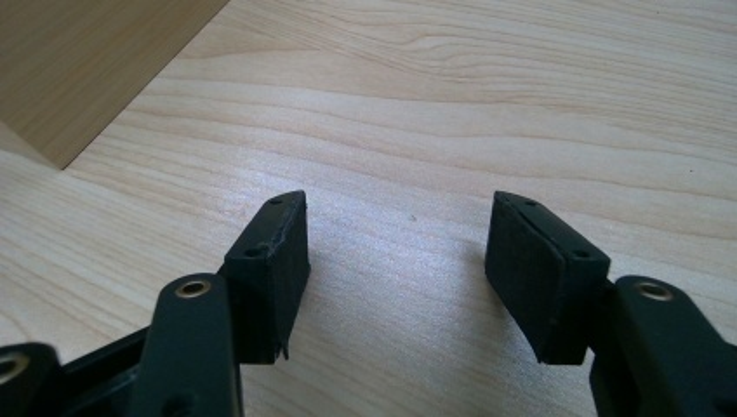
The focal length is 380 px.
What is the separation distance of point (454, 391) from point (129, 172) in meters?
0.12

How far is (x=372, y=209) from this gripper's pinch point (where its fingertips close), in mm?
11

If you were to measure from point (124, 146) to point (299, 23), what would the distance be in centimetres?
8.7

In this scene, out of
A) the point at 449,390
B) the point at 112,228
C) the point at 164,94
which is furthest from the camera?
the point at 164,94

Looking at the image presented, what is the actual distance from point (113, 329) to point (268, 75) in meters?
0.10

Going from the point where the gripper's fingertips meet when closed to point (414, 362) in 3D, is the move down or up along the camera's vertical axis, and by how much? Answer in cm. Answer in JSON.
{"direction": "down", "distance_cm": 3.3}

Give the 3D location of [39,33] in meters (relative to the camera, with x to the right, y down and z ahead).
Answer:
(-0.093, -0.049, 0.106)

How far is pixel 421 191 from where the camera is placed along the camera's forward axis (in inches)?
4.76

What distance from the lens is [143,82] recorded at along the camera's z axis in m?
0.14

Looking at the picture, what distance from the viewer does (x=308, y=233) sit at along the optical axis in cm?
11.3

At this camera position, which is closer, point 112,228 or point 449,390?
point 449,390

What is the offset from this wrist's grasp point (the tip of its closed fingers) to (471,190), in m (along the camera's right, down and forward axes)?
(0.024, -0.012, 0.009)

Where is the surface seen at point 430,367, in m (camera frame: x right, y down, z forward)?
(0.016, 0.040, 0.095)

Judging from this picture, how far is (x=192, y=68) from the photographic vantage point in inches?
5.86

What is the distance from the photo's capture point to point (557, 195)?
0.395ft

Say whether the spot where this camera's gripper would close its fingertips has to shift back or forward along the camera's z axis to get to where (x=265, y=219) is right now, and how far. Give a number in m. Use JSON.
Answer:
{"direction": "back", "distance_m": 0.032}

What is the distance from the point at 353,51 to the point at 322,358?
0.12 m

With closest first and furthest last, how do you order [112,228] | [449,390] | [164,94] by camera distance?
[449,390], [112,228], [164,94]

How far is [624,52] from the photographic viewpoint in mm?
154

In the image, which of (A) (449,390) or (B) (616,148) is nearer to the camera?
(A) (449,390)

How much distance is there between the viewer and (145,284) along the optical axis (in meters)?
0.10

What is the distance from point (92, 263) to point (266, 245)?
72mm

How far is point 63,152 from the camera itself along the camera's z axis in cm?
12.3

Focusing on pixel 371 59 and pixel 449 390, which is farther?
pixel 371 59

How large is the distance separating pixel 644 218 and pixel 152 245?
0.492 ft

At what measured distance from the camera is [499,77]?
14.7cm

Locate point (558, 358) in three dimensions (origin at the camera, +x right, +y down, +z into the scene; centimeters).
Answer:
(3.6, 2.9, 7.1)
